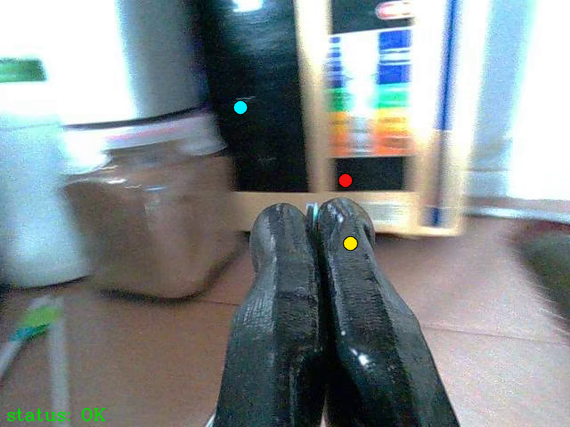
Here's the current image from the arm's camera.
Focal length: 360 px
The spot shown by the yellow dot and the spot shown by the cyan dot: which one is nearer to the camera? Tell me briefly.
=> The spot shown by the yellow dot is the nearer one.
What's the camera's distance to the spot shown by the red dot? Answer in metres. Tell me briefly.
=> Roughly 0.322 m from the viewpoint.
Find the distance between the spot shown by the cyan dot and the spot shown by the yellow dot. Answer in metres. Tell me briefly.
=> 0.263 m or so.
